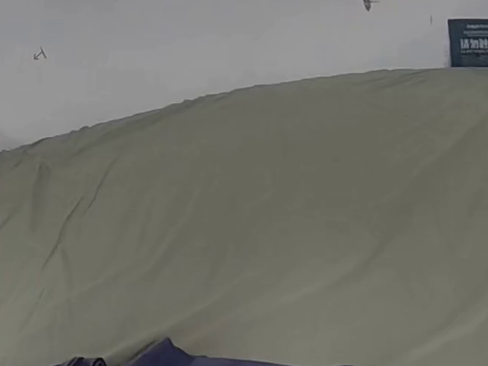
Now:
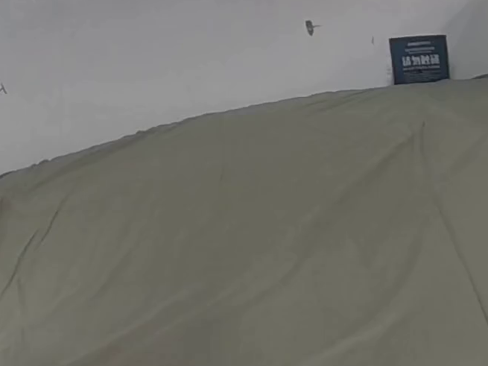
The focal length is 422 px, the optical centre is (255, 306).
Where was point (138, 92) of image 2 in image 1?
[186, 61]
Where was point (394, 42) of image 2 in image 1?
[452, 24]
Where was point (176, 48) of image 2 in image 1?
[227, 16]
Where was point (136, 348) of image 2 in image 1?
[203, 331]
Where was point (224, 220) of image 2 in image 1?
[292, 195]
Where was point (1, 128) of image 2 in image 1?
[40, 93]
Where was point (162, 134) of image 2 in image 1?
[212, 104]
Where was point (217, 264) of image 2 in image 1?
[289, 243]
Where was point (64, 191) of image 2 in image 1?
[109, 158]
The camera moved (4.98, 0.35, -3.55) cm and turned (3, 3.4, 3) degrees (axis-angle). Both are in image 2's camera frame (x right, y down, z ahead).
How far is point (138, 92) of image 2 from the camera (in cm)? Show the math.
In image 1: (186, 61)
Lens distortion: too large to triangulate
Depth by eye ≈ 112.9 cm
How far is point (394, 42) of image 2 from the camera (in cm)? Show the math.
In image 1: (452, 24)
Lens distortion: too large to triangulate
Depth by eye ≈ 102.4 cm
